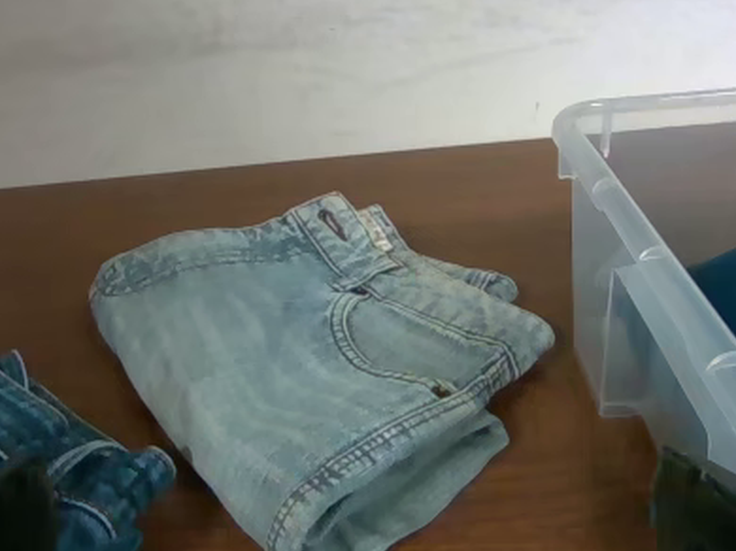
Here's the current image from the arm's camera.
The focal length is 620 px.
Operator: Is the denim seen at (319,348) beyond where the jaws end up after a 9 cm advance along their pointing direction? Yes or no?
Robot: Yes.
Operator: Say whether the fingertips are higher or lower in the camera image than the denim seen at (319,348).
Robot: Lower.
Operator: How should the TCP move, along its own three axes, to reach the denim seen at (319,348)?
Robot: 2.0 cm left, 11.5 cm down, 21.0 cm forward.
